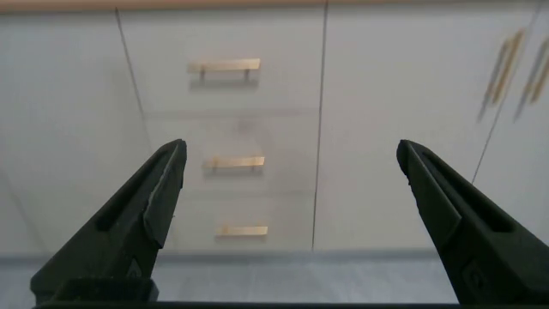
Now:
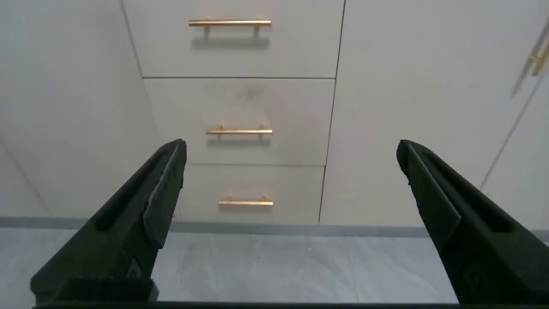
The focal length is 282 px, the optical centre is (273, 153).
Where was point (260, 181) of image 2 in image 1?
[254, 210]
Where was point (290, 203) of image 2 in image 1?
[284, 231]
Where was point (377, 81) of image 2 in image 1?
[358, 112]
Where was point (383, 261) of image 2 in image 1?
[377, 284]
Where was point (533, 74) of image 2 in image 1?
[493, 102]
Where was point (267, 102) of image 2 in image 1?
[258, 135]
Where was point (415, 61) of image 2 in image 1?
[389, 94]
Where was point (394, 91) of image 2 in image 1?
[373, 121]
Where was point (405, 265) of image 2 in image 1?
[399, 288]
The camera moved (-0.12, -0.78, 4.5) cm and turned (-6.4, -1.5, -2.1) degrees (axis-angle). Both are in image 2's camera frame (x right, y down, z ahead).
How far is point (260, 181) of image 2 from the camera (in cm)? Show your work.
In image 1: (254, 210)
Lens distortion: small
Without the rotation = (254, 210) rotated by (6.4, 1.5, 2.1) degrees = (260, 177)
Shift in y = 177 − 181 = -4 px, too small to triangulate
Estimated depth ≈ 77.0 cm
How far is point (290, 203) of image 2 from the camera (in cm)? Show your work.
In image 1: (284, 231)
Lens distortion: small
Without the rotation = (284, 231) rotated by (6.4, 1.5, 2.1) degrees = (289, 199)
Shift in y = 199 − 203 = -4 px, too small to triangulate
Estimated depth ≈ 81.8 cm
